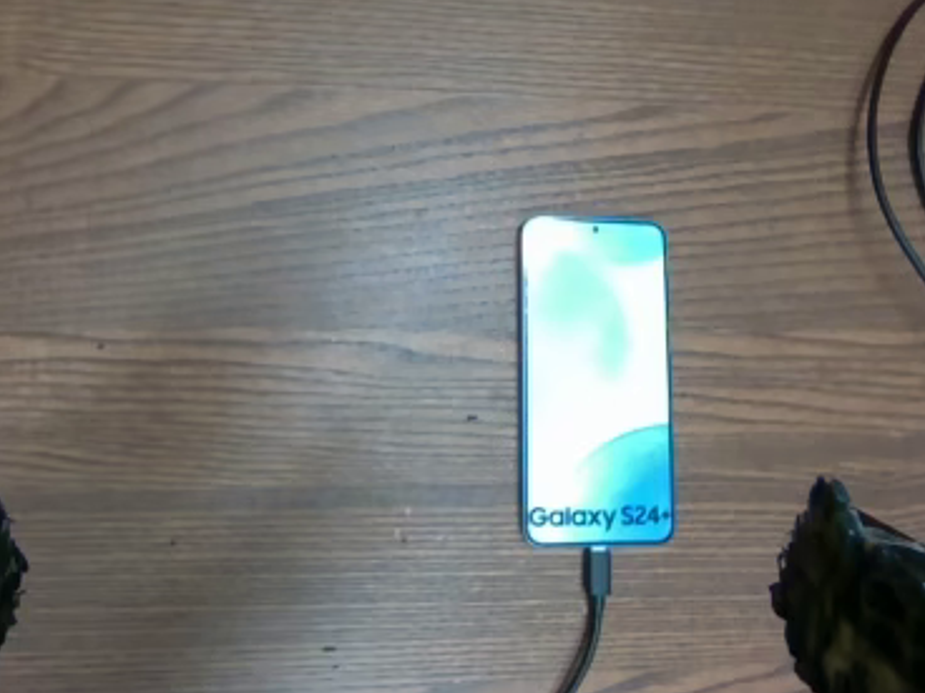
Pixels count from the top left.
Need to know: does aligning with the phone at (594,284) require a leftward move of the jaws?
No
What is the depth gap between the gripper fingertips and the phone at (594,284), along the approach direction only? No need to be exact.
The forward offset of the phone at (594,284) from the gripper's fingertips along the gripper's axis is 29 cm.
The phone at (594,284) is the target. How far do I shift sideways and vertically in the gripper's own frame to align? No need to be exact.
Aligning the claw with the phone at (594,284) in the tool frame takes 9 cm right and 12 cm down.
